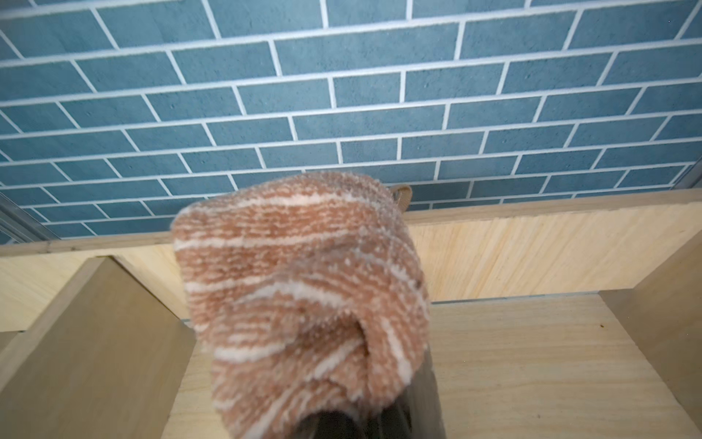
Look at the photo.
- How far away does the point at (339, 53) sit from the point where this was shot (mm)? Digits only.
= 309
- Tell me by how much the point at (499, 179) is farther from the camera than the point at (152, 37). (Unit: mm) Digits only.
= 98
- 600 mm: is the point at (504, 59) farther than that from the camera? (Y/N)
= N.
